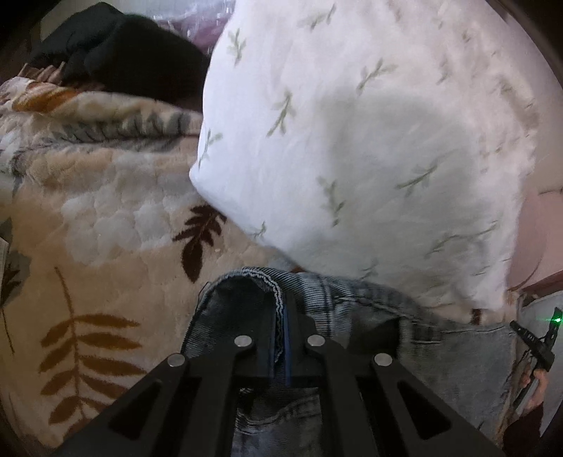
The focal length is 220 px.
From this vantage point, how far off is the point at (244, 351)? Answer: Roughly 67 millimetres.
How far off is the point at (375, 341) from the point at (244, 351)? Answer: My estimate is 96 millimetres.
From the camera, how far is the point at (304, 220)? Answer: Looks like 121 millimetres.
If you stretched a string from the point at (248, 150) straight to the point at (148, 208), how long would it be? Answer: roughly 83 millimetres
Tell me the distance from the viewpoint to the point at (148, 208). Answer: 132 millimetres, roughly.
